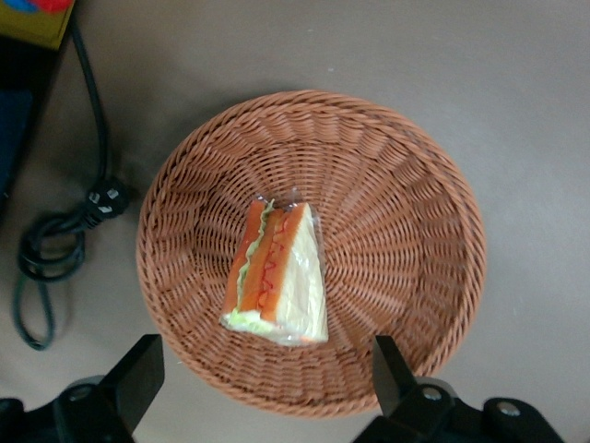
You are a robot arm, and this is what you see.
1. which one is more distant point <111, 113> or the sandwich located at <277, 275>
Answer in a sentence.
Point <111, 113> is the more distant one.
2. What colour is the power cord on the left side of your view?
The power cord is black.
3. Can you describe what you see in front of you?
I see a plastic-wrapped sandwich in a round wicker basket on a grey surface, with a coiled power cord to the left and my black gripper fingers at the bottom.
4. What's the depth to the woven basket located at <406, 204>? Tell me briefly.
32.1 centimeters from the camera.
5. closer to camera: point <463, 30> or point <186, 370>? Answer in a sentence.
That's point <463, 30>.
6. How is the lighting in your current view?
Soft and slightly dim
